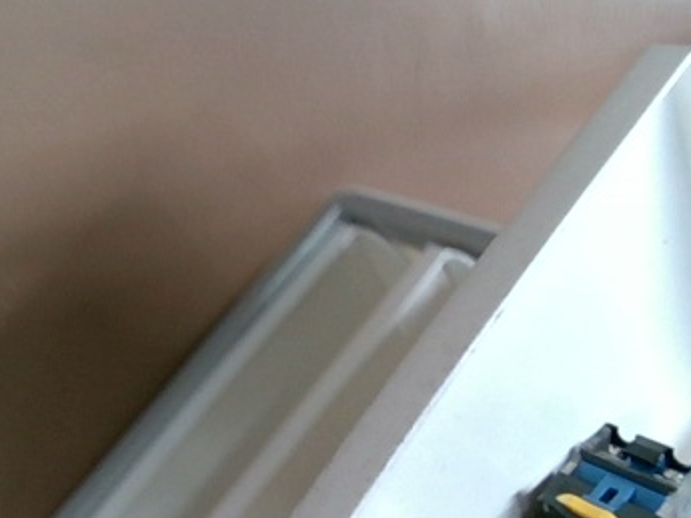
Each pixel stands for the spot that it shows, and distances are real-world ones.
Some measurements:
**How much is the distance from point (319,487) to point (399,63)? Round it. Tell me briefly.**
Roughly 33 cm in a straight line.

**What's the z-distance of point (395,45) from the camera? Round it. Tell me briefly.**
Approximately 43 cm.

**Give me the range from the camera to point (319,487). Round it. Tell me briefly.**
15 cm, roughly.

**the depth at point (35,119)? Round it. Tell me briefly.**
Looks like 30 cm.

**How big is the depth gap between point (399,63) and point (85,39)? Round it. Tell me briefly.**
The gap is 13 cm.

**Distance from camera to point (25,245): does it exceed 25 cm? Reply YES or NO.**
YES

